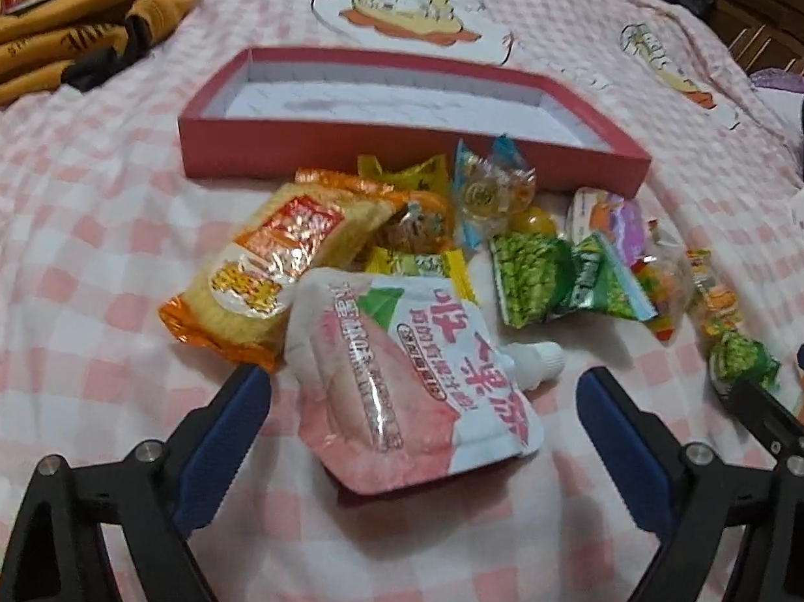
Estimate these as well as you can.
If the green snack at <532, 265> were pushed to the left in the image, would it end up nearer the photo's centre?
Yes.
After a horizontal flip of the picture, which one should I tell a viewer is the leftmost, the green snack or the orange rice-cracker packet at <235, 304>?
The green snack.
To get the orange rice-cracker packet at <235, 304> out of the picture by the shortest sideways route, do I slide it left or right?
Left.
